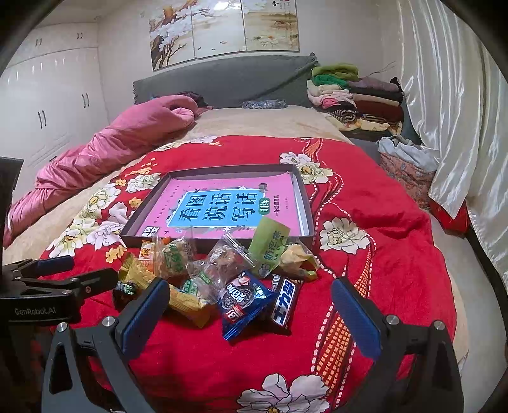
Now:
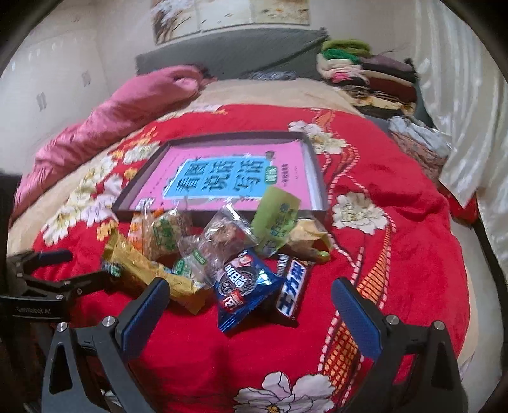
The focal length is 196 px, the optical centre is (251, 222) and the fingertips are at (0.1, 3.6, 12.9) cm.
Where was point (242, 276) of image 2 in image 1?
[241, 293]
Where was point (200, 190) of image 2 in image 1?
[201, 220]
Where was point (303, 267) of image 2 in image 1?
[293, 284]
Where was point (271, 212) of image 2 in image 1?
[265, 239]
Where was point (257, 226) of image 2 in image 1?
[253, 252]
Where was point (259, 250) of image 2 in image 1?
[256, 272]
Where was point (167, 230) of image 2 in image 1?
[176, 255]
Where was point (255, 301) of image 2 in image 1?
[253, 312]
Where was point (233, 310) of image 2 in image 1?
[235, 321]
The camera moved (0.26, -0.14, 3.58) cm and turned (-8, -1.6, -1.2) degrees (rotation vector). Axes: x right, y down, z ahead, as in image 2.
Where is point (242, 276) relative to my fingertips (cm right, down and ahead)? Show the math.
In image 1: (241, 293)
Lens distortion: too large to triangulate
Depth by eye ≈ 16.8 cm
Right of the camera ≈ -0.9 cm
Down from the camera ≈ 4.8 cm
Offset = (right, down, depth) - fingertips = (-0.9, 4.8, 16.8) - (0.1, 3.6, 12.9) = (-1.0, 1.2, 3.9) cm
Between the fingers? no
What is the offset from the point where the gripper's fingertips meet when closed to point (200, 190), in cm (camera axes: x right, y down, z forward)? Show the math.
In image 1: (201, 220)
Lens distortion: small
Corrected for the turn = (201, 220) rotated by (8, 1.6, 1.2) degrees = (207, 192)
Shift in x = 207 - 200 = 7 px, too small to triangulate
Depth by eye ≈ 29.0 cm
Right of the camera ≈ -7.9 cm
Down from the camera ≈ -4.9 cm
Offset = (right, down, depth) - fingertips = (-7.9, -4.9, 29.0) - (0.1, 3.6, 12.9) = (-8.0, -8.5, 16.1) cm
Between the fingers? no
